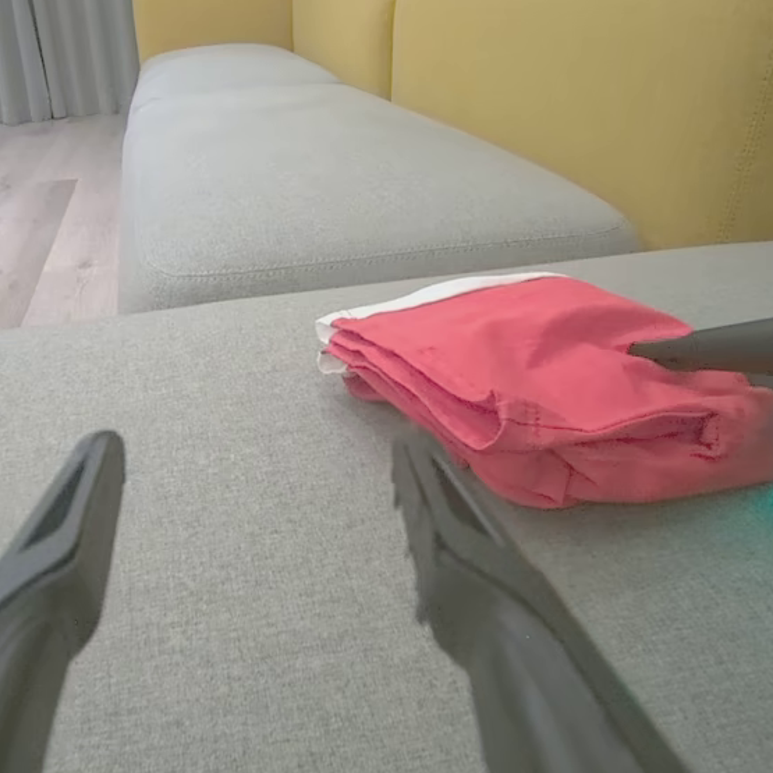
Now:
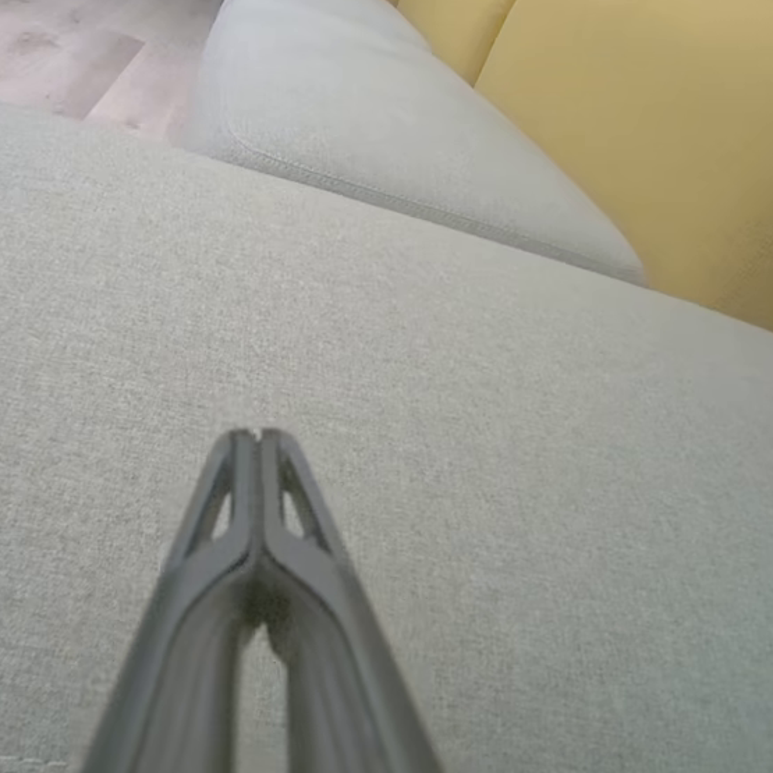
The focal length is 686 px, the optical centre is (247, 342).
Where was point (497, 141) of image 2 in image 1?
[427, 151]
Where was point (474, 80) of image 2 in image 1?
[388, 93]
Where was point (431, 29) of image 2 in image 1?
[334, 57]
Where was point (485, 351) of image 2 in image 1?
hidden
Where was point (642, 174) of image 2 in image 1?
[585, 123]
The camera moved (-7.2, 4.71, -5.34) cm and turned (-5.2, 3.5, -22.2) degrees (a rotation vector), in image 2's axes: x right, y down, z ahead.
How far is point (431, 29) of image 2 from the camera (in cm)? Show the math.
Same point in image 1: (334, 57)
Lens distortion: small
Corrected for the turn = (334, 57) rotated by (5.2, -3.5, 22.2) degrees = (411, 35)
Disparity in x = 411 - 431 = -20 px
Pixels from centre = 411 - 247 = 164 px
Depth = (focal length × move right - pixels from centre × move ahead) / disparity = (686 × (-7.2) - 164 × (-5.34)) / (-20) = (-4939.2 - (-875.76)) / (-20) = -4063.44 / (-20) = 203.2 cm
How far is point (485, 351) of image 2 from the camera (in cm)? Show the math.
Same point in image 1: hidden, so can't triangulate
Depth ≈ 37.7 cm
